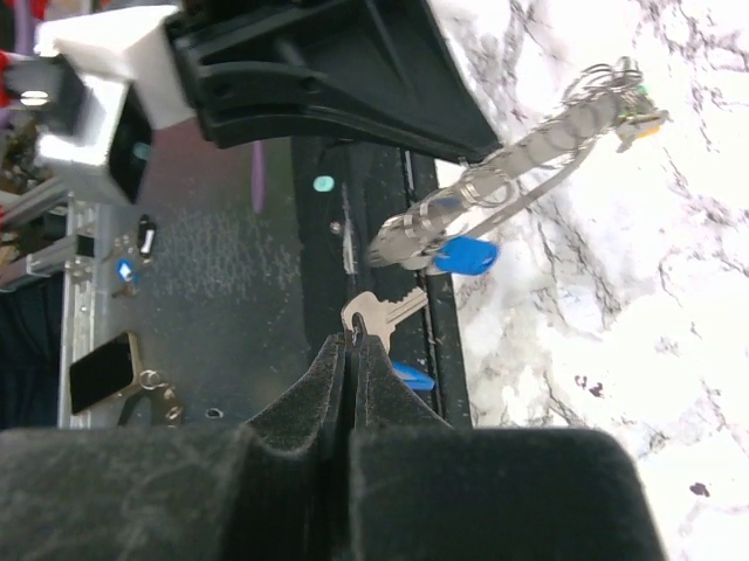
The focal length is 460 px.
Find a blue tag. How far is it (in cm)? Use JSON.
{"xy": [464, 256], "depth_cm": 23.4}
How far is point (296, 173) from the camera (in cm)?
48.2
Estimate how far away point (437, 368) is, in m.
0.382
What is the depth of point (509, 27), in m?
0.384
